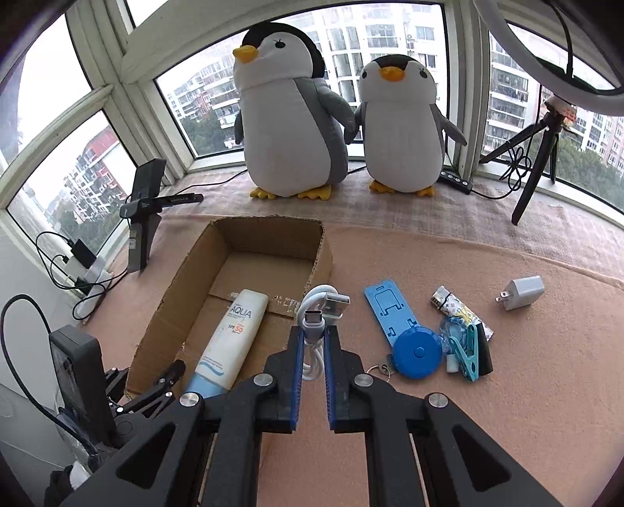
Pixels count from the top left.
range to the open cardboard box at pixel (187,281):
27.4 cm.
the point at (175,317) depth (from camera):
25.9 cm.
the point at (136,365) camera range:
20.2 cm.
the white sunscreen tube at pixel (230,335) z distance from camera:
23.1 cm.
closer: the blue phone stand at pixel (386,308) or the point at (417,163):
The blue phone stand at pixel (386,308).
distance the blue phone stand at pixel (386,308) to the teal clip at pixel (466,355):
9.8 cm.
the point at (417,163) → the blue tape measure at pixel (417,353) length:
24.8 cm.
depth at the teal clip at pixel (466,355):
18.5 cm.
